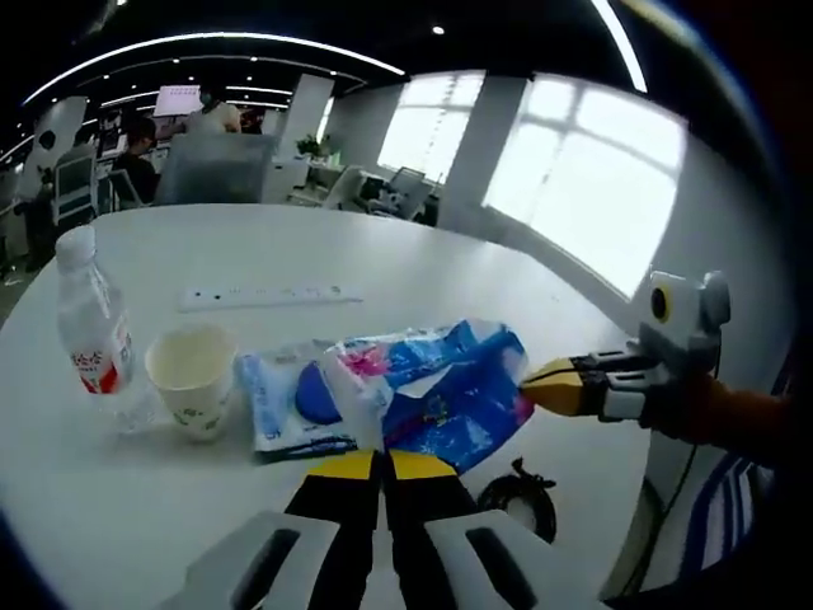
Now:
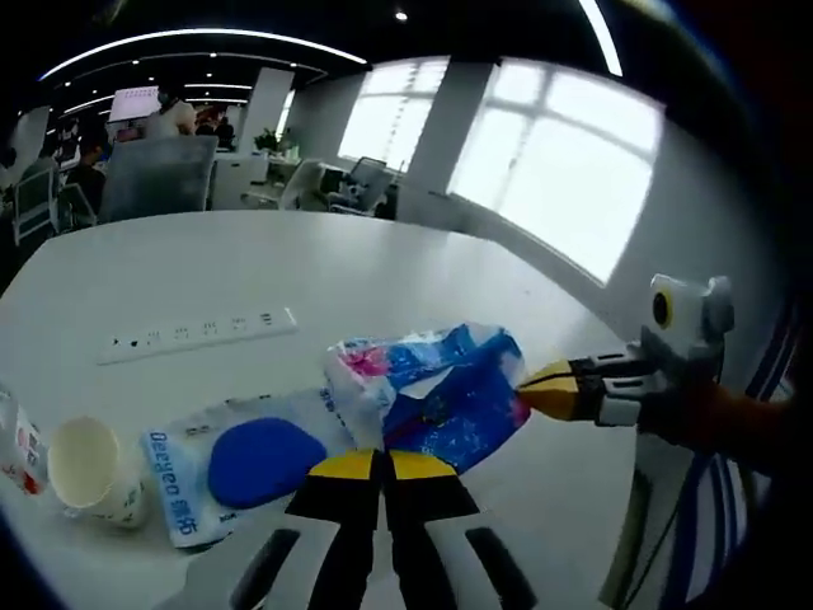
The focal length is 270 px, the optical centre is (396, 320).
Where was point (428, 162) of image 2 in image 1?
[465, 174]
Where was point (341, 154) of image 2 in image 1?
[380, 163]
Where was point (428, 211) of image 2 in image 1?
[466, 223]
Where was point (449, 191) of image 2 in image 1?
[484, 203]
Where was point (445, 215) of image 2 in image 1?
[481, 227]
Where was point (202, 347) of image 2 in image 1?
[281, 305]
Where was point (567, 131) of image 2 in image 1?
[596, 148]
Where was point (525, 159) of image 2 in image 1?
[556, 174]
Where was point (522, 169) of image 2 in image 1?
[554, 184]
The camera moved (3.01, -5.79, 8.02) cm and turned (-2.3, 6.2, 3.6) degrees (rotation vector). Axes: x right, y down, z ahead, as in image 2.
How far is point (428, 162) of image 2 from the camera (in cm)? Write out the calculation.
Same point in image 1: (465, 174)
Lens distortion: too large to triangulate
Depth ~ 243.1 cm
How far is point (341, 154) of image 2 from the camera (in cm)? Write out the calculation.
Same point in image 1: (380, 163)
Lens distortion: too large to triangulate
Depth ~ 353.6 cm
